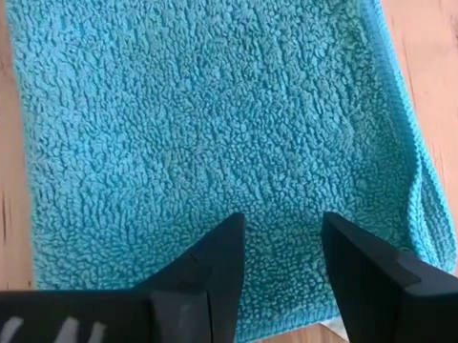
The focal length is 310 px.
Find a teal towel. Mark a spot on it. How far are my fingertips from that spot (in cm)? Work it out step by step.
Where the fingertips would meet: pixel (284, 225), depth ≈ 10.9 cm
Teal towel: pixel (216, 108), depth ≈ 12.4 cm
Ahead = object depth - fingertip depth = 12.4 - 10.9 = 1.5 cm
Right of the fingertips ≈ -2.6 cm
Down from the fingertips ≈ -4.4 cm
Straight-line distance = sqrt(ahead^2 + right^2 + down^2) = sqrt(1.5^2 + (-2.6)^2 + (-4.4)^2) = 5.3 cm
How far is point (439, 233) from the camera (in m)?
0.117
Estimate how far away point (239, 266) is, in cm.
8.8
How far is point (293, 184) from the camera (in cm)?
11.9
